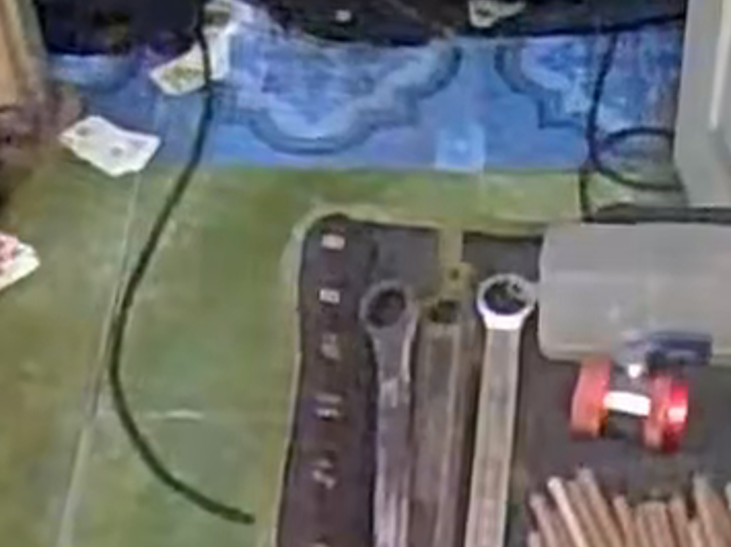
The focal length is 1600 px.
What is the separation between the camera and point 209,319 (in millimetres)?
1678

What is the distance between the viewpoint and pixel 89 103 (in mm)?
1894

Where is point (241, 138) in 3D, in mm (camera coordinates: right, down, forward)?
(-143, -159, 1901)

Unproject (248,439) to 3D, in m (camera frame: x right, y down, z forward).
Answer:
(-0.112, 0.161, 1.599)

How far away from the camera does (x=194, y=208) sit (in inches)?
69.37

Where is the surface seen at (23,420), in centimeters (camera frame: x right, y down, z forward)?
(-33.5, 14.4, 164.5)

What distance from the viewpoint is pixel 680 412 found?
67.4 centimetres

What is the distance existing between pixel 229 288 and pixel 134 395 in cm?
14.7

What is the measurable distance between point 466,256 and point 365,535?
0.487 feet

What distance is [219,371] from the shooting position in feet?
5.393

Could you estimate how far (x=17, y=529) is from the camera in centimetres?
156.8

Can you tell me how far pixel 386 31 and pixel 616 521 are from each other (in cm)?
133.8

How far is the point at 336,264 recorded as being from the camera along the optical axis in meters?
0.740

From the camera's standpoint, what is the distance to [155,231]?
176.6 cm

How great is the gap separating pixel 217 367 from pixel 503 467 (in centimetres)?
99.7

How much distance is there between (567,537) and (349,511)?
3.50 inches

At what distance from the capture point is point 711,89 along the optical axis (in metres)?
1.622
